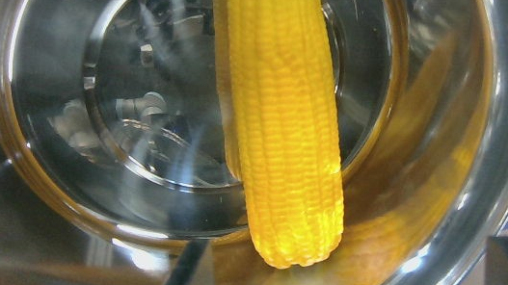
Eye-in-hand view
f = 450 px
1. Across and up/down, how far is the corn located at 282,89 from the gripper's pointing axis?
0.9 in left, 2.1 in up
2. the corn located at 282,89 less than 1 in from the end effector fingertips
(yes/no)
no
